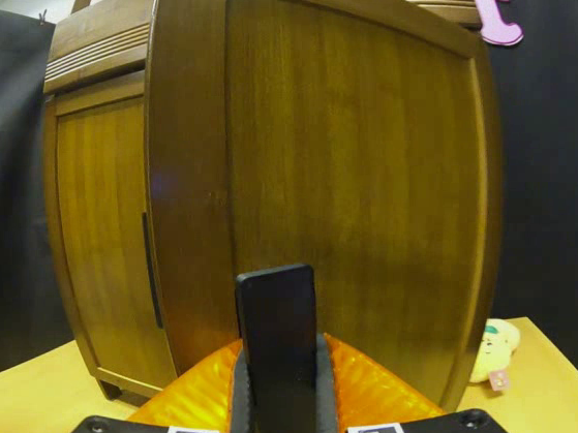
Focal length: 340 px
| shallower of the surface at <84, 352> and the surface at <408, 90> | The surface at <408, 90>. |
| the surface at <168, 129> depth value | 0.123m. |
| the surface at <486, 349> distance from viewpoint | 0.469m. |
| distance from the surface at <216, 14> to the surface at <408, 90> | 0.129m. |
| the surface at <216, 14> depth | 0.125m. |
| camera range to the surface at <191, 346> | 0.137m. |
| the surface at <301, 104> distance from lens | 0.158m. |
